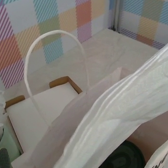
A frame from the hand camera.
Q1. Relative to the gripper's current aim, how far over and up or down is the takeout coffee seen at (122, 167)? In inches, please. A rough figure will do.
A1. Right 2 inches and down 8 inches.

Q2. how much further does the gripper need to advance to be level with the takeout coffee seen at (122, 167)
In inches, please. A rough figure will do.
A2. 7 inches.

